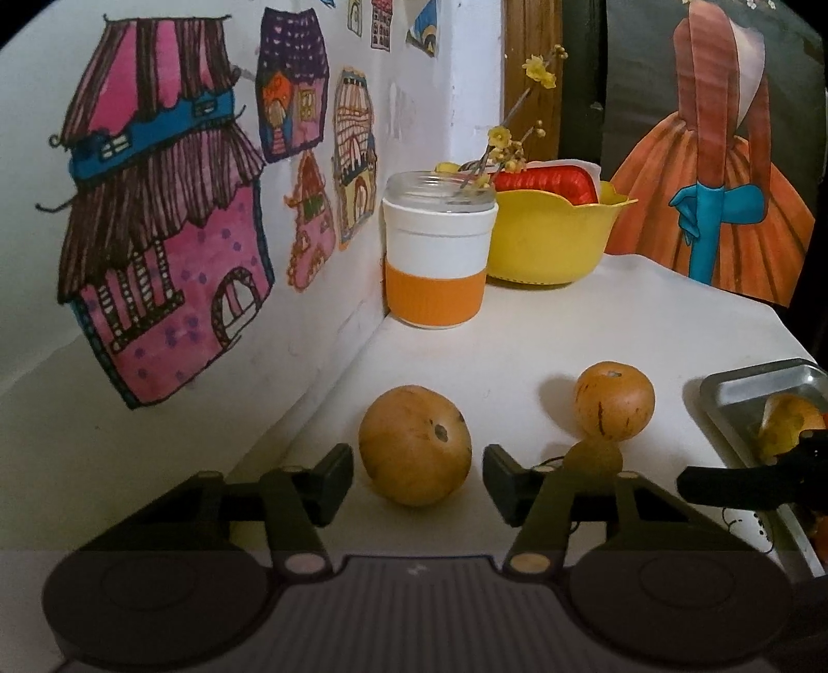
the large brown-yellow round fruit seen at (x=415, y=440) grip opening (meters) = 0.046
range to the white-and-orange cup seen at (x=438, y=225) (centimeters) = 24.2
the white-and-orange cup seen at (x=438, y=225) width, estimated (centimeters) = 7.4
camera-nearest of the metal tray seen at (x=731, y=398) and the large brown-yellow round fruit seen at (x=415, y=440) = large brown-yellow round fruit
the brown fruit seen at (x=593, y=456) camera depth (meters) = 0.159
